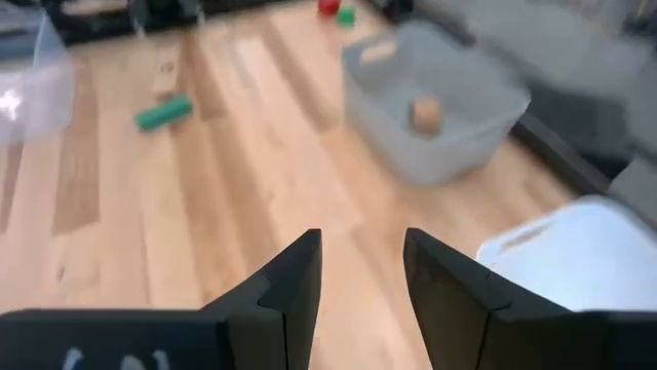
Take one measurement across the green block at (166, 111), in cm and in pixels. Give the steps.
Actual size: about 7.3 cm
Edges: (138, 125), (190, 101)
Size in pixels = sqrt((190 - 138)^2 + (125 - 101)^2) = 57 px
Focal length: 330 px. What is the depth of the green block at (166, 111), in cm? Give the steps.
Depth = focal length * actual size / size in pixels = 330 * 7.3 / 57 = 42.3 cm
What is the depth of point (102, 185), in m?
0.38
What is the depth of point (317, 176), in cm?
38.7
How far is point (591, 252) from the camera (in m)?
0.28
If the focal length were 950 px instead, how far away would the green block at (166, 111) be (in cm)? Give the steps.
Depth = focal length * actual size / size in pixels = 950 * 7.3 / 57 = 121.7 cm
